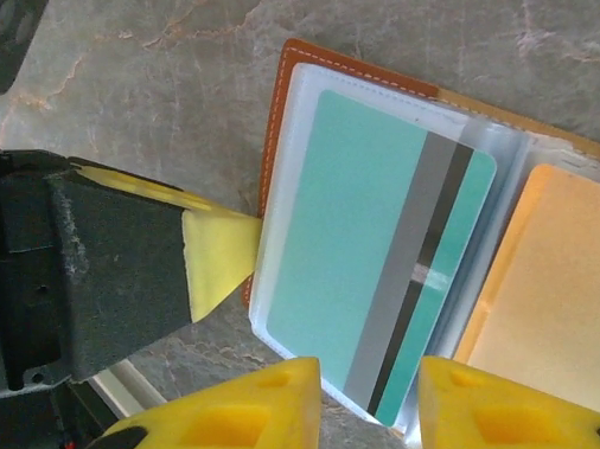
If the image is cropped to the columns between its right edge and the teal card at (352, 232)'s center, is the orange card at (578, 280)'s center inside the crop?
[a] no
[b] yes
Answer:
b
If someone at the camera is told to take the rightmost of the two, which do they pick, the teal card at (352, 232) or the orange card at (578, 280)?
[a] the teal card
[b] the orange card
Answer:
b
